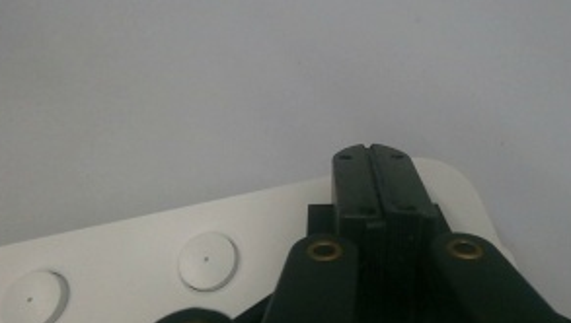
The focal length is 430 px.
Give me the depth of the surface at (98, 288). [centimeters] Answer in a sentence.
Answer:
The surface at (98, 288) lies at roughly 10.9 cm from the camera.
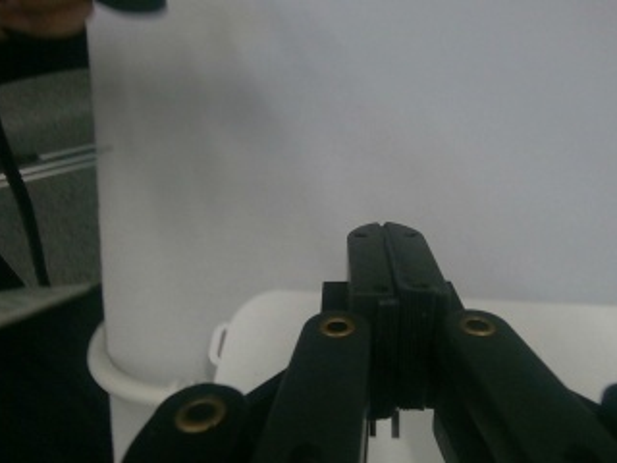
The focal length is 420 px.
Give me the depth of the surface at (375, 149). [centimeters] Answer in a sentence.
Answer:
The surface at (375, 149) lies at roughly 21.8 cm from the camera.
